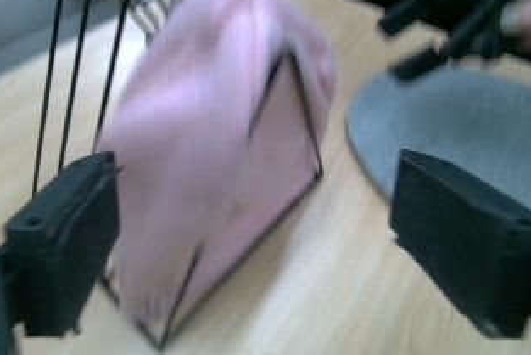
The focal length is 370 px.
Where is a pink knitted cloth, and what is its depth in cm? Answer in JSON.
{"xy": [211, 177], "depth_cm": 14.4}
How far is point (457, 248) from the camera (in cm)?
7.3
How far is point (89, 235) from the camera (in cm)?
7.7
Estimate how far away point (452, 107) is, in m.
0.380
